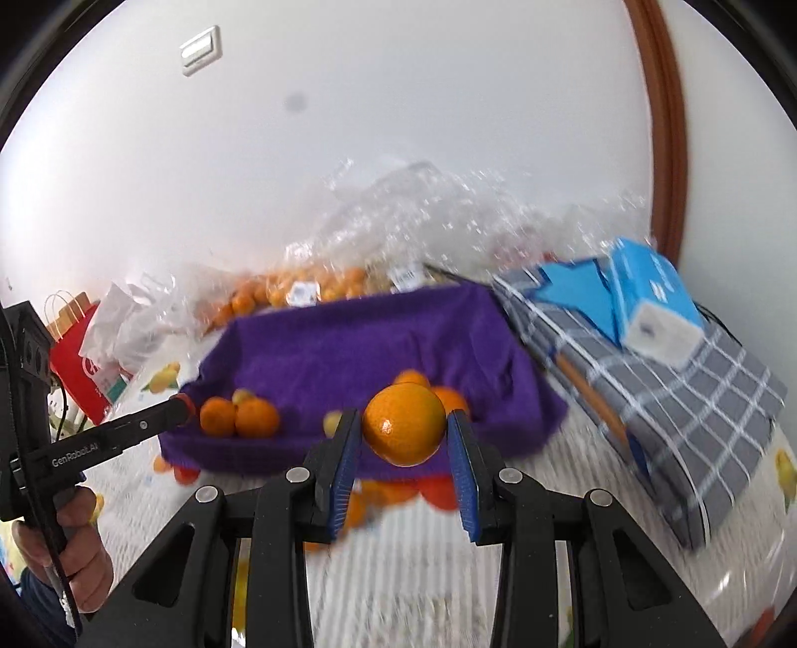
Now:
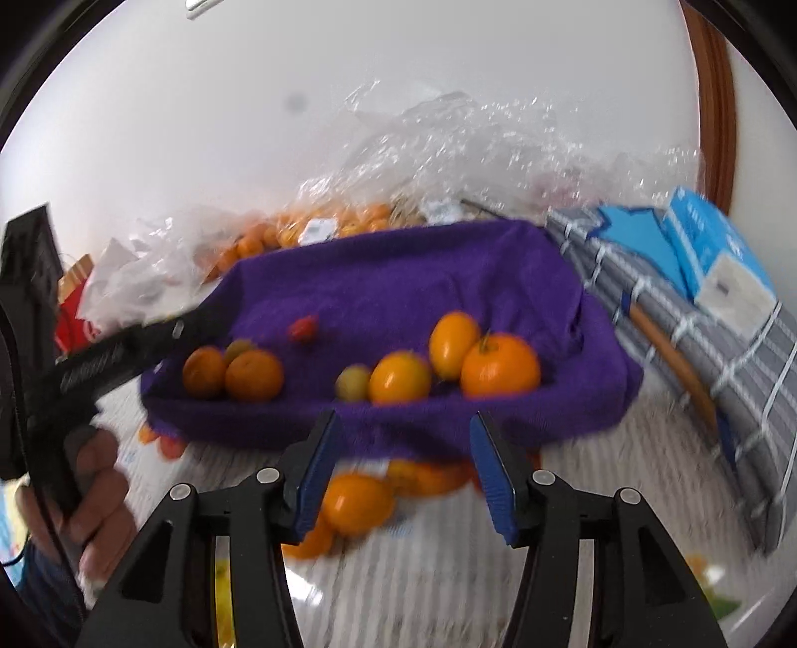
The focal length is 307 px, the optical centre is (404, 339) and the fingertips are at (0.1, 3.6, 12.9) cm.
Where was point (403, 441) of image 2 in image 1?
[370, 464]
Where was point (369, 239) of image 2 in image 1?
[346, 305]
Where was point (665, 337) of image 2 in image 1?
[583, 379]
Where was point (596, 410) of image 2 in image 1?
[520, 440]
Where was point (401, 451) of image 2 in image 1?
[368, 472]
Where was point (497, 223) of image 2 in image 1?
[453, 288]
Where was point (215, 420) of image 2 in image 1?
[227, 452]
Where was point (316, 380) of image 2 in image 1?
[305, 421]
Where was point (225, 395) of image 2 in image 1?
[234, 433]
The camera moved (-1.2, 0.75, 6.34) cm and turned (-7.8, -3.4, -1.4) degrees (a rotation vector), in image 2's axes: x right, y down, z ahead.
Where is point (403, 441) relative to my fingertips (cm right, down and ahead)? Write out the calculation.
Match in image 1: (370, 464)
Lens distortion: too large to triangulate
Depth by eye ≈ 14.8 cm
Right of the camera ≈ 0.0 cm
Down from the camera ≈ 5.1 cm
Offset = (right, down, depth) − fingertips = (0.0, 5.1, 14.8) − (0.1, 3.6, 12.9) = (-0.1, 1.5, 1.9) cm
If I closed now, would that point be between the fingertips? no
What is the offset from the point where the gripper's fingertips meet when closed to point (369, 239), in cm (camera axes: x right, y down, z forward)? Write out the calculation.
Match in image 1: (346, 305)
Lens distortion: too large to triangulate
Depth by eye ≈ 29.7 cm
Right of the camera ≈ -3.6 cm
Down from the camera ≈ -10.1 cm
Offset = (right, down, depth) − fingertips = (-3.6, -10.1, 29.7) − (0.1, 3.6, 12.9) = (-3.7, -13.7, 16.8) cm
If I closed now, would that point be between the fingertips? no
